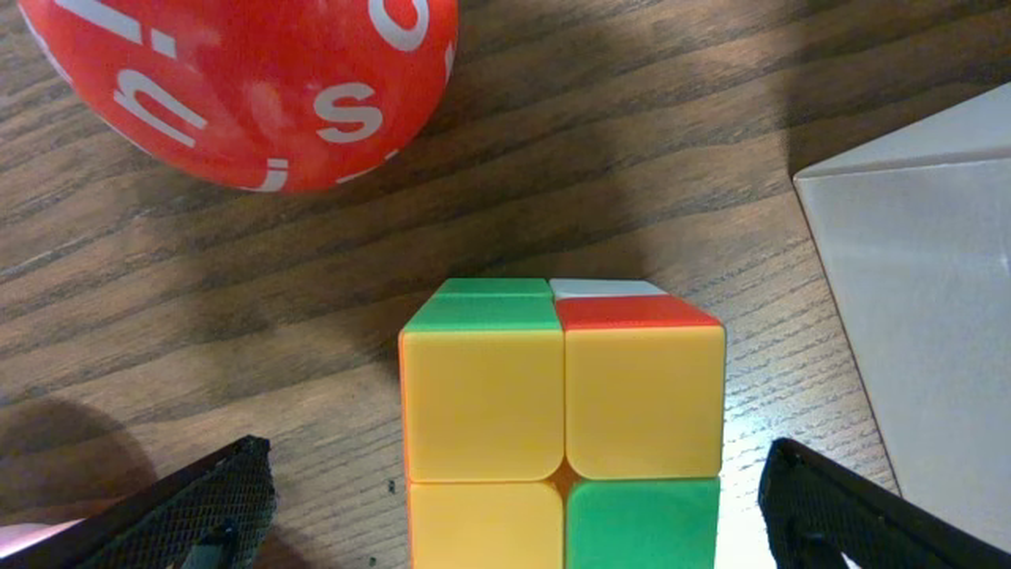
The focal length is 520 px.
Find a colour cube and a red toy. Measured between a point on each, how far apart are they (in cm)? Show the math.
Colour cube: at (563, 370), depth ~ 7.6 cm
Red toy: at (275, 94), depth ~ 6.6 cm
Difference across the image ~ 5.4 cm
Depth difference = 7.6 - 6.6 = 1.0 cm
Straight-line distance = sqrt(difference across the image**2 + depth difference**2) = sqrt(5.4**2 + 1.0**2) = 5.5 cm
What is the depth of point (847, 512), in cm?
7.1
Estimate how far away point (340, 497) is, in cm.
13.3
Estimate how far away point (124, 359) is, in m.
0.128
